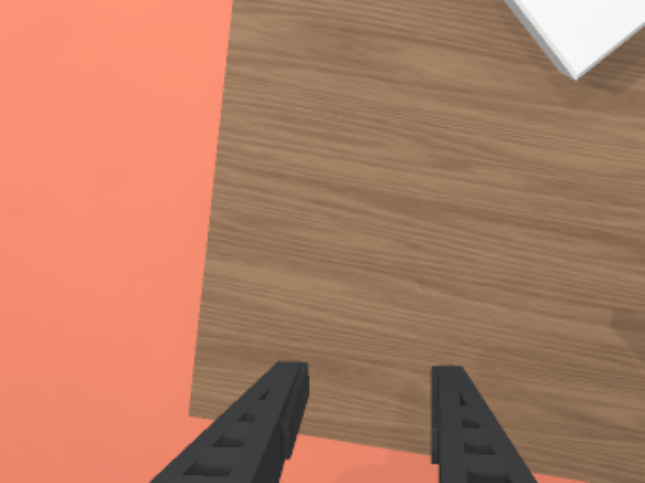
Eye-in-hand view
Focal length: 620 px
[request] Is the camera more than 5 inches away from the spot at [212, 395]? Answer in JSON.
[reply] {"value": true}
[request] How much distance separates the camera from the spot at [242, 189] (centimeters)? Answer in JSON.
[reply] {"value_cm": 24.2}
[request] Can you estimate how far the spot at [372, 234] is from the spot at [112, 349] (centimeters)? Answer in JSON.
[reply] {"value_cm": 12.0}
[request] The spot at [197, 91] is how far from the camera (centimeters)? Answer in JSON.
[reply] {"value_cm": 23.2}
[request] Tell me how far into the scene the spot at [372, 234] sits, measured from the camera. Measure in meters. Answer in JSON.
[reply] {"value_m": 0.241}
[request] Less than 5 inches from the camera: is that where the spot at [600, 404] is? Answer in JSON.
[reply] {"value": false}
